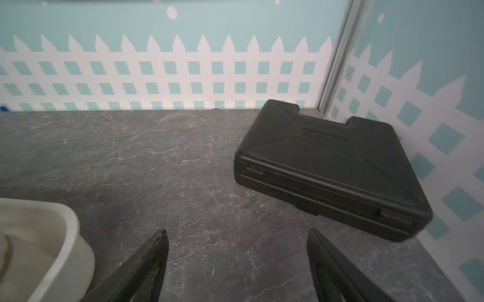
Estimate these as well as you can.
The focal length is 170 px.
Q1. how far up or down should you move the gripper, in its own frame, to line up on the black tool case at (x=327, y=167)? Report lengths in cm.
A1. 3.3 cm down.

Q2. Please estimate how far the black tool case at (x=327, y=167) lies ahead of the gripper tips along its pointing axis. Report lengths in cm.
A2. Approx. 12.2 cm.

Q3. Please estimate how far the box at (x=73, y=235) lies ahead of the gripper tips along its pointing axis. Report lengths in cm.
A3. Approx. 3.4 cm.

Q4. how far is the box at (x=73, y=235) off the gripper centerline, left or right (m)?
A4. 0.141 m to the left.

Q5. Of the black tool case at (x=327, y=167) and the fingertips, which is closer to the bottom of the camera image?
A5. The fingertips.

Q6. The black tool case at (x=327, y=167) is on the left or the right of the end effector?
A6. Right.

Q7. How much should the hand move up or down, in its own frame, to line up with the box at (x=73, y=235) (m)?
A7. 0.041 m down.

